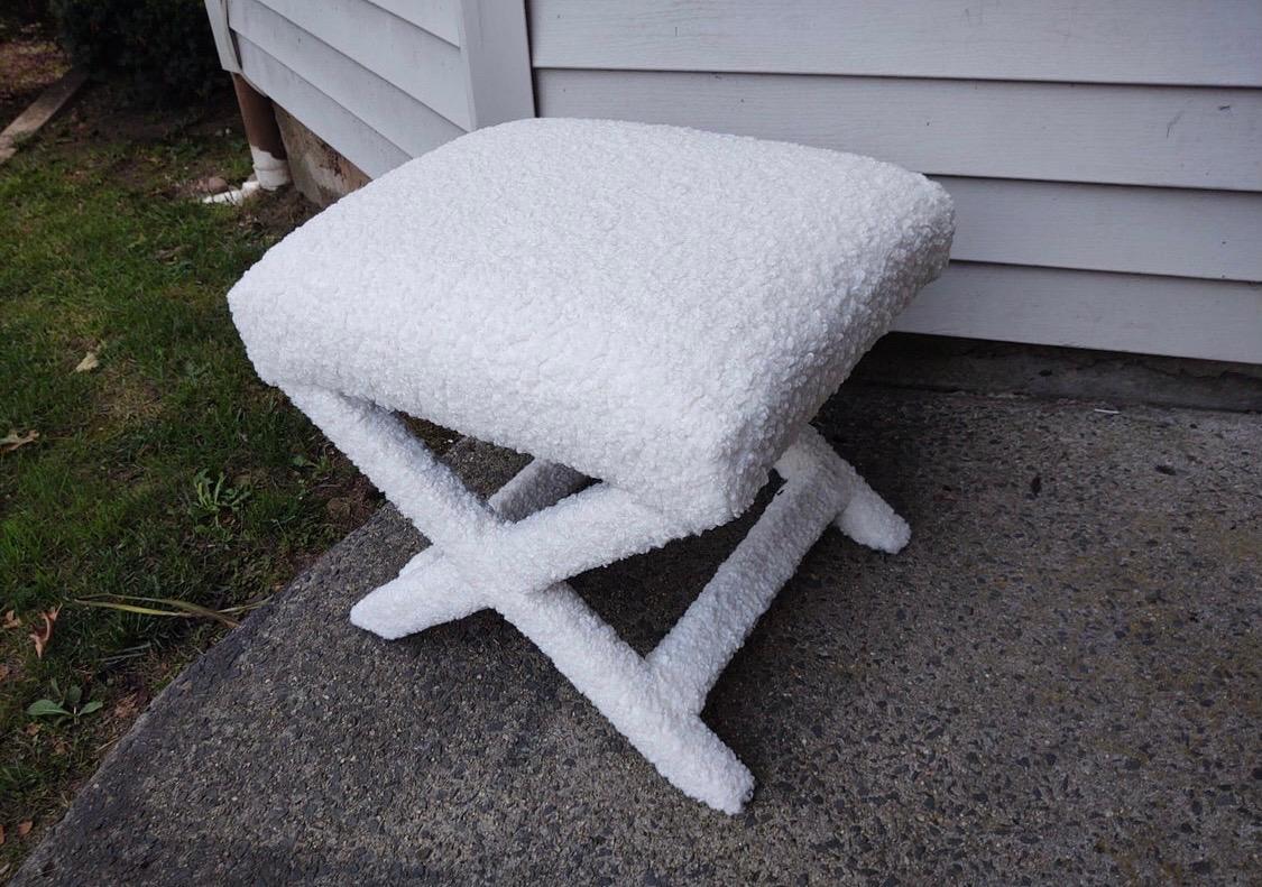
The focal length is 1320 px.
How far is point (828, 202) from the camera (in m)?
1.040
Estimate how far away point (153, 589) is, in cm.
146.0
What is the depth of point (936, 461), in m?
1.486
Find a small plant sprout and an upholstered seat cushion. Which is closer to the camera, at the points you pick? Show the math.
Small plant sprout: pixel (63, 704), depth ~ 135.5 cm
Upholstered seat cushion: pixel (602, 295), depth ~ 94.7 cm
Compare the depths: 94.7 < 135.5
Closer: upholstered seat cushion
